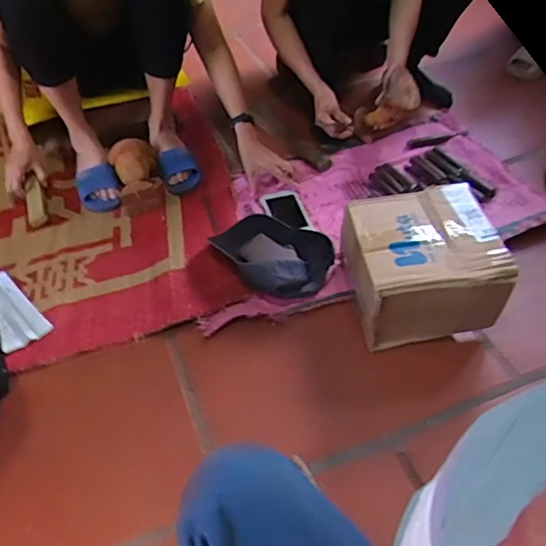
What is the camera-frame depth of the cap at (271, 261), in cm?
107.7
